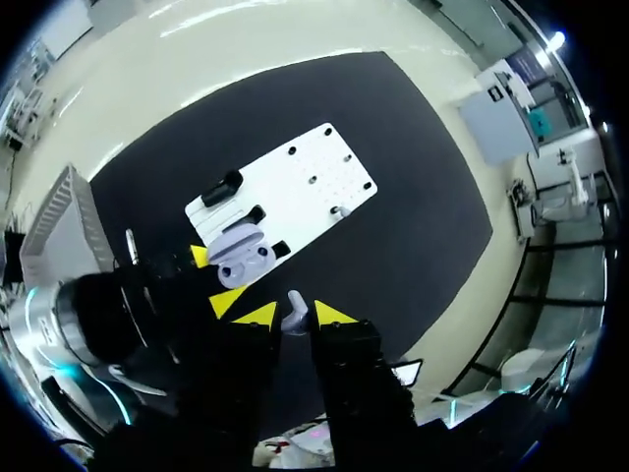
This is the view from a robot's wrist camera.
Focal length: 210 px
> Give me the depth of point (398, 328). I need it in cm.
35.1 cm.
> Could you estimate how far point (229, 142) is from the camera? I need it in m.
0.317 m.
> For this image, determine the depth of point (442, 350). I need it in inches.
42.9 in.
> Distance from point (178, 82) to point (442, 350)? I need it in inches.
108.4 in.
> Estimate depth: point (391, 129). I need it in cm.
39.1 cm.
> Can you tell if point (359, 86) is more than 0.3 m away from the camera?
Yes.
